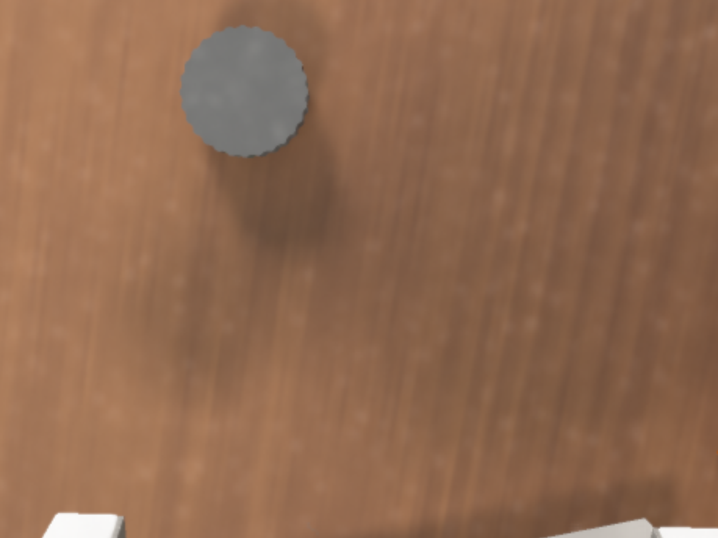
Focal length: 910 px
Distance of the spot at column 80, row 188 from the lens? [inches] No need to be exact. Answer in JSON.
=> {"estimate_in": 6}
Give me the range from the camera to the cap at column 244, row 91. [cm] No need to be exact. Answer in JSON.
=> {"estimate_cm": 15}
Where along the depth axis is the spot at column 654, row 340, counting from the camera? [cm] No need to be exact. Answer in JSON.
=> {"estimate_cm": 17}
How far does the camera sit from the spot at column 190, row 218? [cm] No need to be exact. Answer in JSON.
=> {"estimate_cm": 16}
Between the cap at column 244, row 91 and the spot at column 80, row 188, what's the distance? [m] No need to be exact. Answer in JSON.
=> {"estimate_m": 0.04}
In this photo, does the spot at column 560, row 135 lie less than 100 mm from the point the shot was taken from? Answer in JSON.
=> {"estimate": false}
